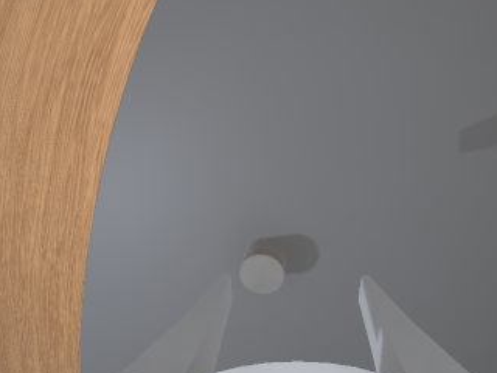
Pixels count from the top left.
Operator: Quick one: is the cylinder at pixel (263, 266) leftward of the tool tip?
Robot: yes
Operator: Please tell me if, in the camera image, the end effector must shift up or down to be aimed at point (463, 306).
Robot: Down, in its own frame.
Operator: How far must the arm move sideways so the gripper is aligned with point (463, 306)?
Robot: 21 cm to the right, approximately.
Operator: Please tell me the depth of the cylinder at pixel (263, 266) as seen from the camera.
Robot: I'd say 31 cm.
